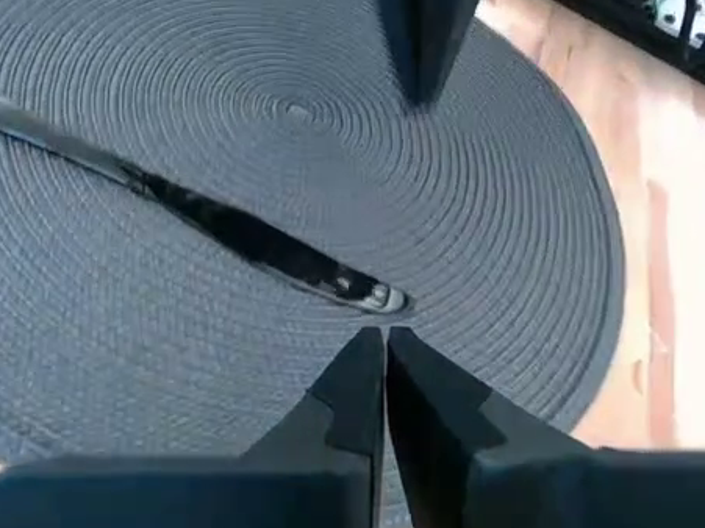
Is pixel <508, 277> or pixel <77, 367> the nearer one?
Pixel <77, 367>
Let me know the depth of pixel <122, 24>. I need it in centimetres.
24.4 centimeters
distance camera pixel <121, 146>
I need it in centimetres.
20.8 centimeters
What's the depth to pixel <560, 361> (centimetres)?
22.9 centimeters
Need depth of pixel <391, 100> from the camera. I need it in centimetres.
28.3 centimeters
does pixel <380, 385> sit further than 12 centimeters away from the lens
No
